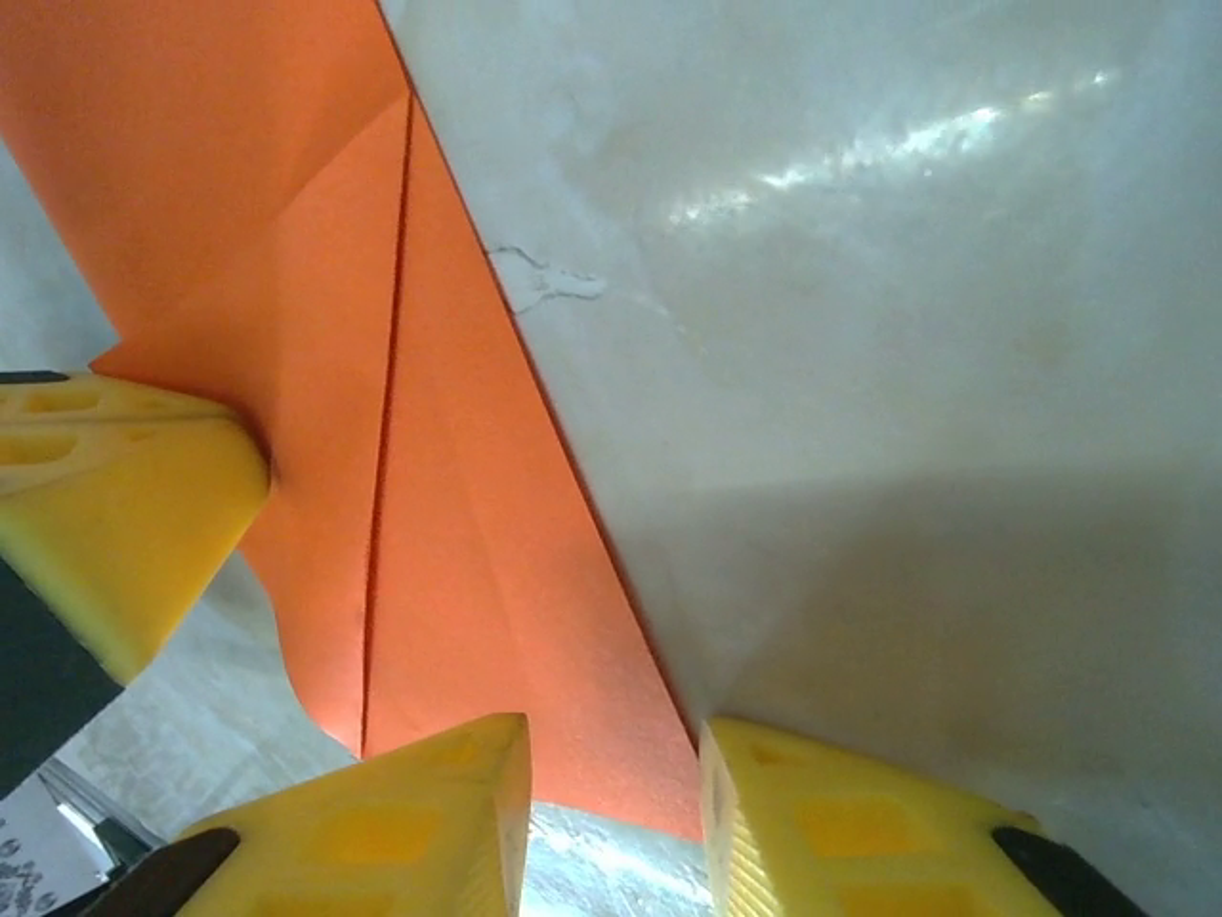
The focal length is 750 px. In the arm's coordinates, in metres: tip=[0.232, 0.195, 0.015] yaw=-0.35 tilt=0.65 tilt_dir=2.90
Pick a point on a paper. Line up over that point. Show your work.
Paper: pixel (442, 537)
Going straight down, the gripper lands at: (648, 715)
Error right in the picture ~ -0.036 m
Error up in the picture ~ 0.014 m
Picture right, in the arm's axes = (cos(yaw), sin(yaw)) = (cos(-0.35), sin(-0.35)) = (0.939, -0.343)
Picture up, in the arm's axes = (-sin(yaw), cos(yaw)) = (0.343, 0.939)
Move = error right * picture right + error up * picture up = -0.036 * (0.939, -0.343) + 0.014 * (0.343, 0.939) = (-0.029, 0.025) m
New position = tip + move = (0.232, 0.195) + (-0.029, 0.025) = (0.203, 0.220) m
Distance to move = sqrt((-0.029)**2 + 0.025**2) = 0.038 m
Already lined up (within 0.02 m)? 0.038 >= 0.02, so no
